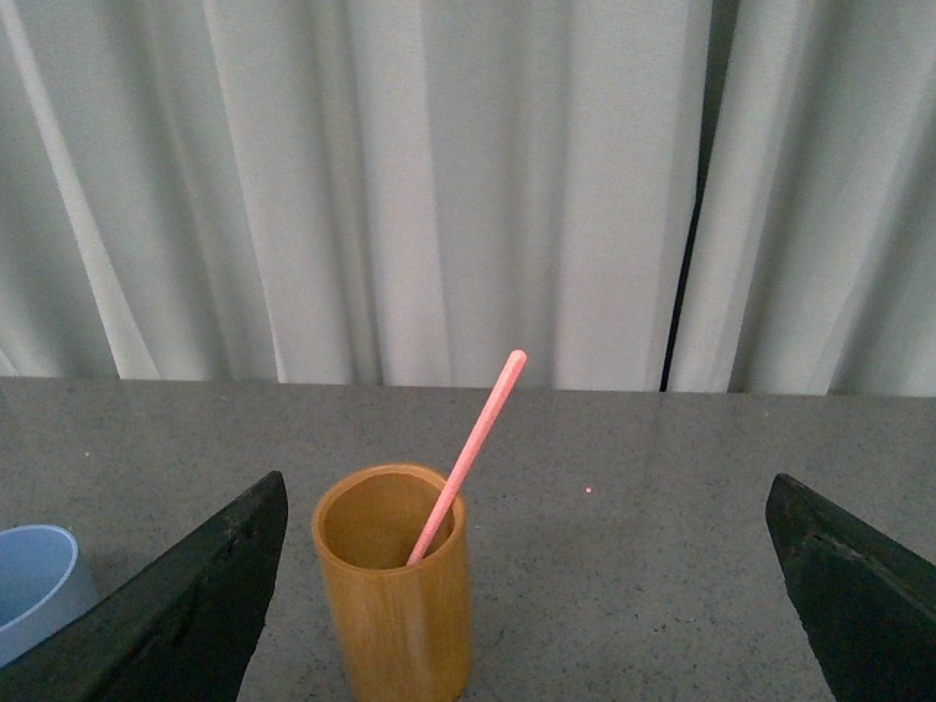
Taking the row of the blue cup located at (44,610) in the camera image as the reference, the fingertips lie above it.
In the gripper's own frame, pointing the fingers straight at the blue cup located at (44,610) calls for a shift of 9.0 in left and 7.6 in down.
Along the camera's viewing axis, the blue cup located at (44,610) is 11.8 in out.
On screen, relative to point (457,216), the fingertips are lower.
